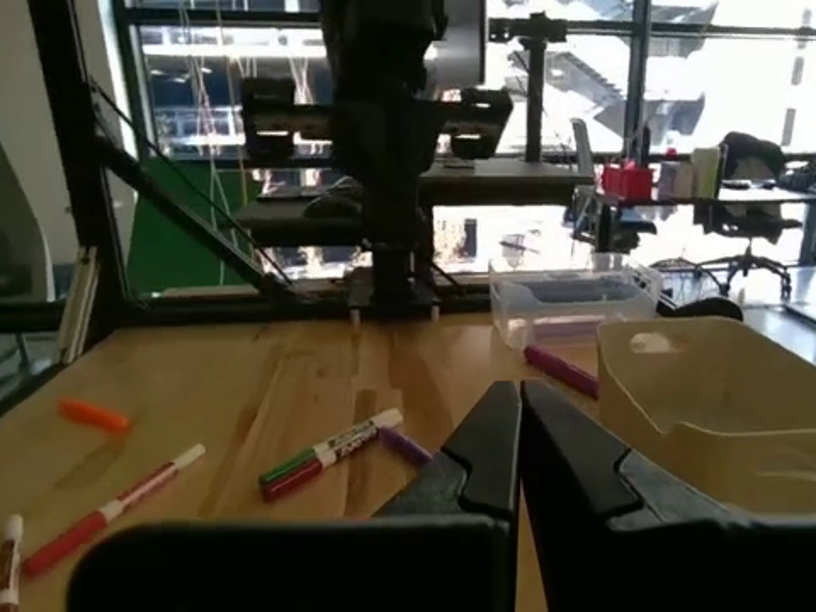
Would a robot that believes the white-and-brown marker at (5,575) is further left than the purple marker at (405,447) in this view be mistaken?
no
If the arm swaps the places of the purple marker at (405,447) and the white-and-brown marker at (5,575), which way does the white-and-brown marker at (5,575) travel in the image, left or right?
right
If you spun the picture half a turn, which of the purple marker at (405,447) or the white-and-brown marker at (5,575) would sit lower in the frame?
the purple marker
